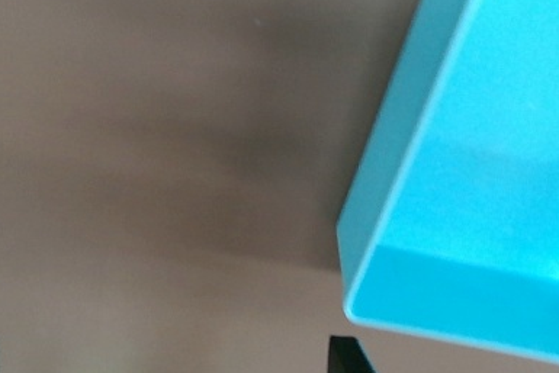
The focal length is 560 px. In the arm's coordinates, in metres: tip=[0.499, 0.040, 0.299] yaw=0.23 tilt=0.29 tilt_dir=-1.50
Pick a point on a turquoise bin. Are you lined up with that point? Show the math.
Turquoise bin: at (503, 222)
Going straight down, the gripper lands at: (205, 71)
Gap right in the picture ≈ 0.258 m
Gap up in the picture ≈ -0.134 m
Picture right, in the arm's axes = (cos(yaw), sin(yaw)) = (cos(0.23), sin(0.23)) = (0.974, 0.228)
Picture up, in the arm's axes = (-sin(yaw), cos(yaw)) = (-0.228, 0.974)
Move = gap right · picture right + gap up · picture up = 0.258 · (0.974, 0.228) + (-0.134) · (-0.228, 0.974) = (0.282, -0.072) m
New position = tip + move = (0.499, 0.040) + (0.282, -0.072) = (0.781, -0.032) m
Length of the move = √(0.282² + (-0.072)²) = 0.291 m
Lined up (within 0.02 m)? 0.291 ≥ 0.02, so no
